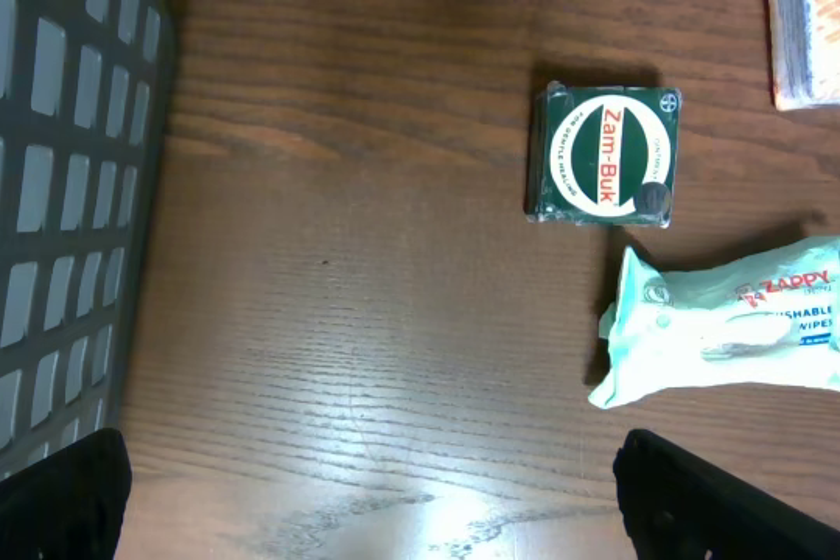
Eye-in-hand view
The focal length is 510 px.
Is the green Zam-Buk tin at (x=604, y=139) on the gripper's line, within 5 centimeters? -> No.
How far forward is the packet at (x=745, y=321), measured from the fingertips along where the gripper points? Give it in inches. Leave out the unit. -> 4.9
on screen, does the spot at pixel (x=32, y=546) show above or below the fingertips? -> Below.
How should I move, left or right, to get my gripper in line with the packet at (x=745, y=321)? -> right
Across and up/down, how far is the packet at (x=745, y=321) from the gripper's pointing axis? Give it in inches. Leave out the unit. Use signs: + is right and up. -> 6.7, -1.7
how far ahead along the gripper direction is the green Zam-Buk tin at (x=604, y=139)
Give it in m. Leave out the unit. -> 0.167
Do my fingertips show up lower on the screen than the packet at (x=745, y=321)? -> Yes.
